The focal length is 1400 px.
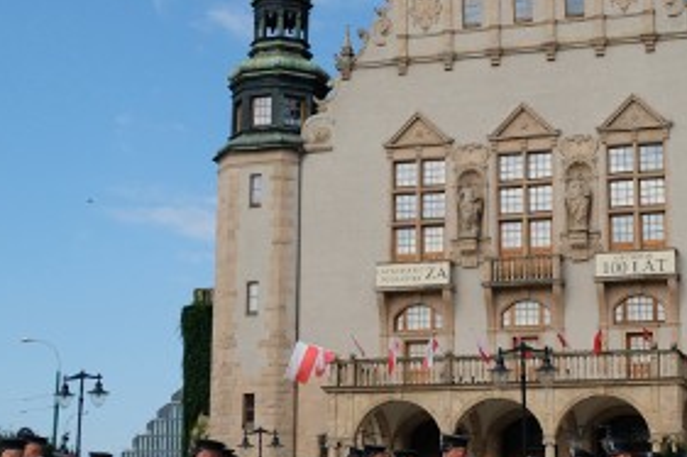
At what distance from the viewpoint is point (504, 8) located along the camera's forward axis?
44.5 m

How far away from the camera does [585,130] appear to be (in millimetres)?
42802

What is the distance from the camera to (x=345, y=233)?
44815 millimetres

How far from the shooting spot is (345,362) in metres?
41.7

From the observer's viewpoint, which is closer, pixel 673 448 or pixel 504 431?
pixel 673 448

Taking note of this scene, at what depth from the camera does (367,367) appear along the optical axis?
4159 cm

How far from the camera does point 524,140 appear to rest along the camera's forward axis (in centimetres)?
4340

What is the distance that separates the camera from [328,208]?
45.3m

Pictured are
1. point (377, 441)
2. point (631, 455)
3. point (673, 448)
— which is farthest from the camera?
point (377, 441)

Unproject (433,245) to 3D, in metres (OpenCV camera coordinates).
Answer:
(2.85, 0.54, 44.04)

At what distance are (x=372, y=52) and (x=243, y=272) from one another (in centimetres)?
835

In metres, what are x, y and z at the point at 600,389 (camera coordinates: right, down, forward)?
(7.15, 4.49, 38.72)

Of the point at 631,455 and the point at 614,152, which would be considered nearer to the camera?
the point at 631,455

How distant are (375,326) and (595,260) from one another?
23.6 feet

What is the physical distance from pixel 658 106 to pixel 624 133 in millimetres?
1311

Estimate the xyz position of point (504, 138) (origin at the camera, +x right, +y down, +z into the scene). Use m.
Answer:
(5.04, -2.83, 43.56)

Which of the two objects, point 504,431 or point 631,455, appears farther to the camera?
point 504,431

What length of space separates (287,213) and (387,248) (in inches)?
140

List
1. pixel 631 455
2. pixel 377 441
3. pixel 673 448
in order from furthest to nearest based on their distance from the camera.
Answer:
pixel 377 441 > pixel 673 448 > pixel 631 455

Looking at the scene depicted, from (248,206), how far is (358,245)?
3998 mm

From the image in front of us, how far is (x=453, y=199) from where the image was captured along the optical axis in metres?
43.8

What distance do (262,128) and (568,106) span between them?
10.3 m

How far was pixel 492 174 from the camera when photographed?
4350cm
